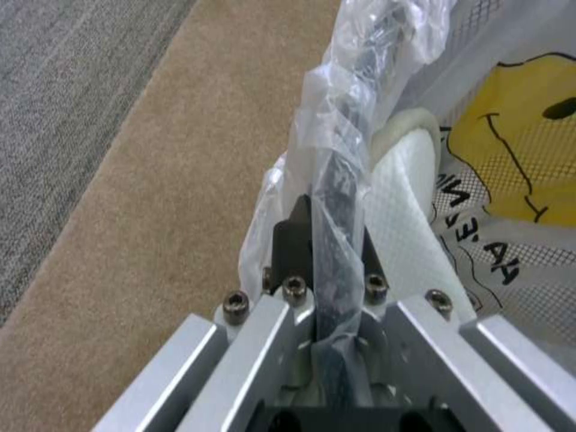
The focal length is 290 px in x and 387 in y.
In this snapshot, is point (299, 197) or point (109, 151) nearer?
point (299, 197)

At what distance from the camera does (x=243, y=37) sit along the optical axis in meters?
0.544

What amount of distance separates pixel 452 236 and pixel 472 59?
11.5 cm

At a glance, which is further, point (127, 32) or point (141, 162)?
point (127, 32)

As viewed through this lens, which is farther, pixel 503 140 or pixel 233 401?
pixel 503 140

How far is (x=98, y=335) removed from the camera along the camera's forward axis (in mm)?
329

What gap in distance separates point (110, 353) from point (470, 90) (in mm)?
387

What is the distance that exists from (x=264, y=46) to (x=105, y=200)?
1.112 feet

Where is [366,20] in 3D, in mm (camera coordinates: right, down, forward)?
(32, -61, 120)

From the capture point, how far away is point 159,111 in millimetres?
453

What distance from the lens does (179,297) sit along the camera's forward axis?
35.8cm

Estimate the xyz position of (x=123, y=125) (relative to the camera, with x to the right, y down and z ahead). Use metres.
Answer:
(-0.246, -0.105, 0.434)

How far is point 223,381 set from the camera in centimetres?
6.6

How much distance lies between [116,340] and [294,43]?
475 millimetres

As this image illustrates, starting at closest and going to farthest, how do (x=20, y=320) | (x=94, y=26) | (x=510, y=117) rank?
(x=510, y=117), (x=20, y=320), (x=94, y=26)

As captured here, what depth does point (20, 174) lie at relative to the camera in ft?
1.258

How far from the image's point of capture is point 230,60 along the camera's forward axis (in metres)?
0.517

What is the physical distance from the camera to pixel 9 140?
39.7 centimetres

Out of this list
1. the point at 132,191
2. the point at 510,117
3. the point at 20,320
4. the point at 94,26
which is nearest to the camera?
the point at 510,117

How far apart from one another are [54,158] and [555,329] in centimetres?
56.2

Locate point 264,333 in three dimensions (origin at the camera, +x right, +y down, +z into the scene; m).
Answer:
(-0.006, 0.023, 0.077)

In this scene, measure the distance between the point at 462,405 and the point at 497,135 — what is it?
0.595 ft

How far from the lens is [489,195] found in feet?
0.711
